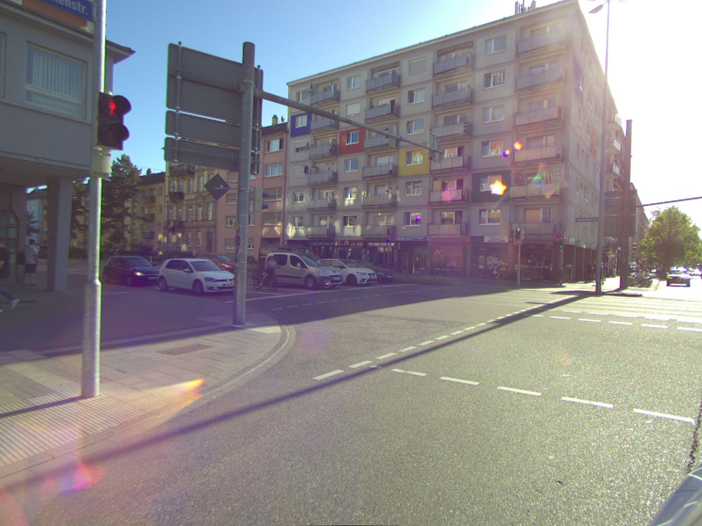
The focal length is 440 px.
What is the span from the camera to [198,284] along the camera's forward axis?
17688 mm

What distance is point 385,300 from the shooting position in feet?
50.1

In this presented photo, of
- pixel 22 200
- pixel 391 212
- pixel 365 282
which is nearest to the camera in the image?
pixel 22 200

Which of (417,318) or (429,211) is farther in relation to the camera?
(429,211)

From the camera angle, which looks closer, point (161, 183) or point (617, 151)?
point (617, 151)

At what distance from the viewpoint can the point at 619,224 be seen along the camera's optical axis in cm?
3146

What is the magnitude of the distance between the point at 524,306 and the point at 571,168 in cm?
2389

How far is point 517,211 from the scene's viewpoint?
35530mm

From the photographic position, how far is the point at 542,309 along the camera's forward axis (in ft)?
42.5

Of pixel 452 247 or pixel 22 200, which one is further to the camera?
pixel 452 247

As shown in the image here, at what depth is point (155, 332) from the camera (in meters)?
8.51

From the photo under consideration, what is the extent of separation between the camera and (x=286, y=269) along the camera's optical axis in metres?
21.5

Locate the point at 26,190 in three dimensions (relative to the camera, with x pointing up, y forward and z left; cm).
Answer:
(295, 1848, 1374)

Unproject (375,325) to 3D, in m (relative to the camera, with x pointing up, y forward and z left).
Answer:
(-1.38, 10.07, -0.58)

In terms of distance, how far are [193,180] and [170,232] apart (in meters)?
9.31

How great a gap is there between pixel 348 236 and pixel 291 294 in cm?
2834

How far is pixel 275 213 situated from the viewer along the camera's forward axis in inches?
2047

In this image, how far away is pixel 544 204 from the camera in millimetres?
34369

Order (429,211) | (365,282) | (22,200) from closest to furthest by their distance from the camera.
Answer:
(22,200) < (365,282) < (429,211)

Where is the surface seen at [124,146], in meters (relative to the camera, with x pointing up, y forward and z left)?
(1.23, 4.75, 2.47)

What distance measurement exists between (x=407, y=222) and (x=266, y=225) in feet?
62.6

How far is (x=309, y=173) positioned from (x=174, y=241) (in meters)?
28.4

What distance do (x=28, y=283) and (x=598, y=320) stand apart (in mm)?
19952
